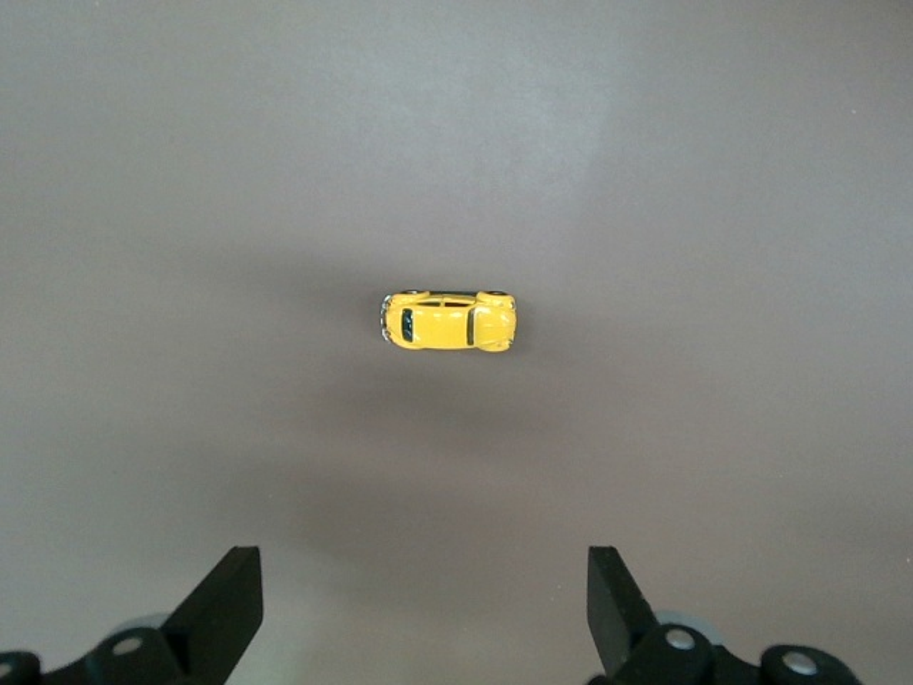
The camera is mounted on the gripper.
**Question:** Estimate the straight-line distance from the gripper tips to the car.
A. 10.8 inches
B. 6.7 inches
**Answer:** A

